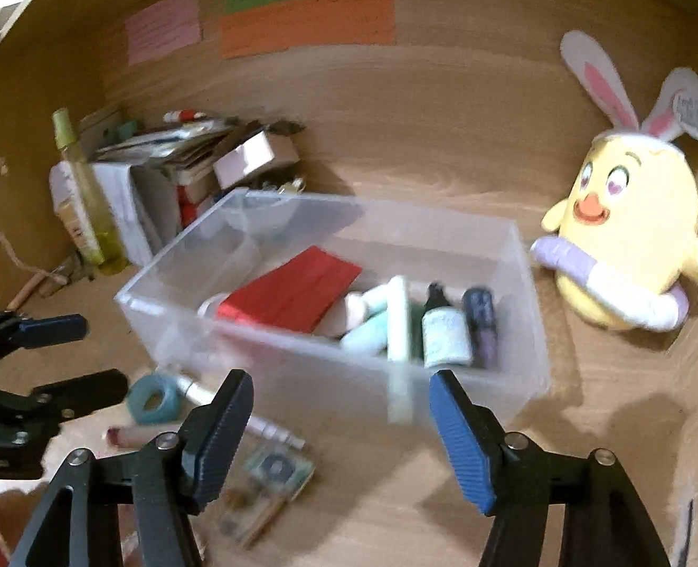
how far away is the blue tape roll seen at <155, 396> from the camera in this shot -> Close to 8.0 in.
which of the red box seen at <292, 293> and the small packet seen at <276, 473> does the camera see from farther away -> The red box, I'd say.
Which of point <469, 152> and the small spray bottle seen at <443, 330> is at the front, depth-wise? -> Should be the small spray bottle seen at <443, 330>.
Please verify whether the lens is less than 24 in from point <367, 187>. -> Yep.
